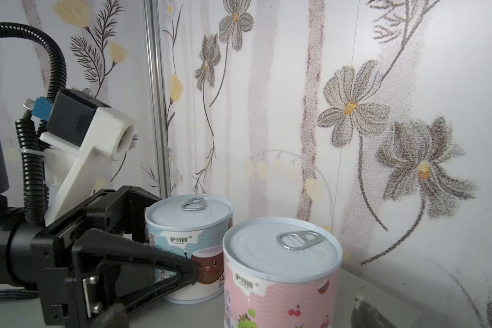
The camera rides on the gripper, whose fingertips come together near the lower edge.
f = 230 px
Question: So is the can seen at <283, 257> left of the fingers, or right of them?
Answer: Right

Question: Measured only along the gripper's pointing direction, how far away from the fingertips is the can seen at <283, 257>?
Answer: 4.2 cm

